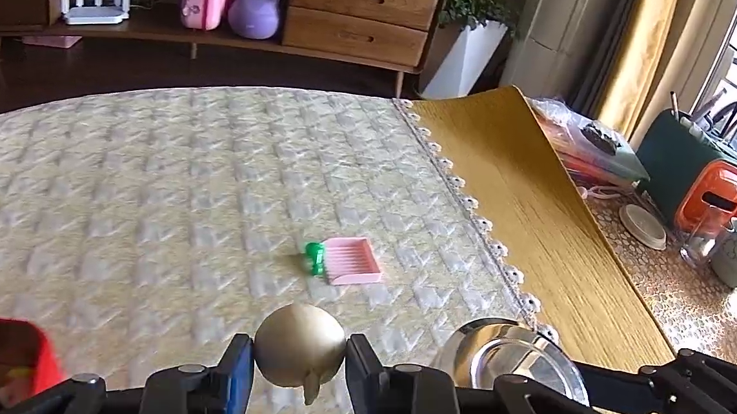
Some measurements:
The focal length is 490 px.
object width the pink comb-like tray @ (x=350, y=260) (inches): 2.3
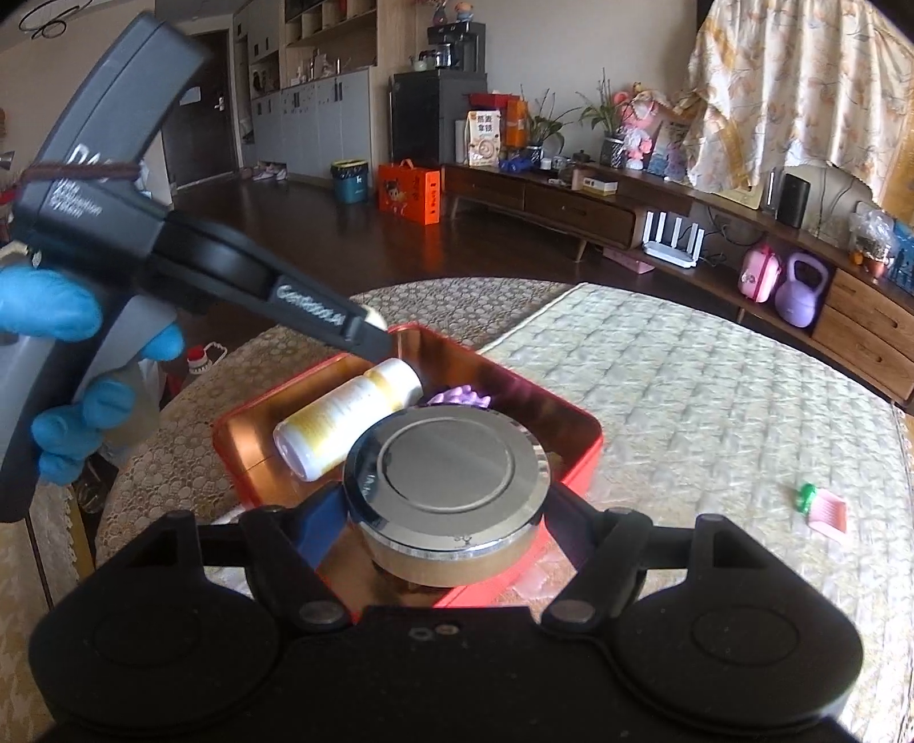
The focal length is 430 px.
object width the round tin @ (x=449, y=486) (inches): 2.2
